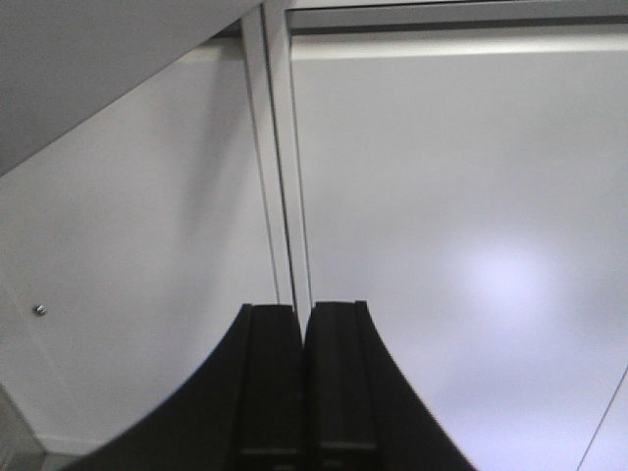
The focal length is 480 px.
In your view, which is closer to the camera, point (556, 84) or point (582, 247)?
point (556, 84)

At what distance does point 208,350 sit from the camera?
2.314ft

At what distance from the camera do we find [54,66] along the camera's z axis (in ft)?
0.53

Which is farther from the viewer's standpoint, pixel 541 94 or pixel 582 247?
pixel 582 247

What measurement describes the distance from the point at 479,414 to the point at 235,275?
0.43 metres

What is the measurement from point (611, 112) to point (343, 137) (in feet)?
0.82

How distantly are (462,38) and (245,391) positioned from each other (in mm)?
434

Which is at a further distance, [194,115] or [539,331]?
[539,331]

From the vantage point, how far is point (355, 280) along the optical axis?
1.997ft

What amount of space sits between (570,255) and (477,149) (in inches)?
7.02

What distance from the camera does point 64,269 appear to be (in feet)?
2.20

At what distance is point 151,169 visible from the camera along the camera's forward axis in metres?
0.56

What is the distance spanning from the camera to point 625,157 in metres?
0.47

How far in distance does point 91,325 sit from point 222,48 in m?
0.48

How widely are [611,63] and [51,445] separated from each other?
3.607 feet

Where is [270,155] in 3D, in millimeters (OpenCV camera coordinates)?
(-35, -63, 526)

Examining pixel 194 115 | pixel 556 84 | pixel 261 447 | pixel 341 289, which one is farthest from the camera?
pixel 341 289

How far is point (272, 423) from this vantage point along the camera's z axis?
75 millimetres

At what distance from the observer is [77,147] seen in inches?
21.78

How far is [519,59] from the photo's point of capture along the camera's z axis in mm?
436

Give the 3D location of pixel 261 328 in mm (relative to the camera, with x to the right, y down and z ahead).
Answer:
(-9, 24, 100)

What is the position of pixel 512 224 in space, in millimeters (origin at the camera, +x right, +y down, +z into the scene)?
(230, 11, 534)

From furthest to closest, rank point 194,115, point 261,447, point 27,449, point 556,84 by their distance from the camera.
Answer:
1. point 27,449
2. point 194,115
3. point 556,84
4. point 261,447
